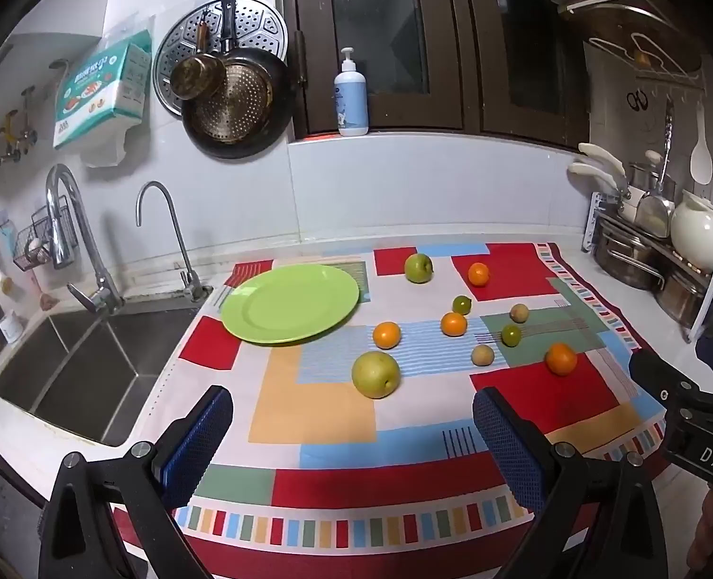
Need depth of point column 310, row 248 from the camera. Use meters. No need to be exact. 0.59 meters
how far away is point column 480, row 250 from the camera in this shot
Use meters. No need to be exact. 0.57 meters
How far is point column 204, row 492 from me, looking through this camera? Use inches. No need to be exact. 8 inches
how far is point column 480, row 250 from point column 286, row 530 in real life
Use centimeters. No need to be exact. 58 centimeters
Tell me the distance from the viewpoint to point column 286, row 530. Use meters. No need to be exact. 0.17 meters
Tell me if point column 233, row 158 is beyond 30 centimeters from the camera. Yes
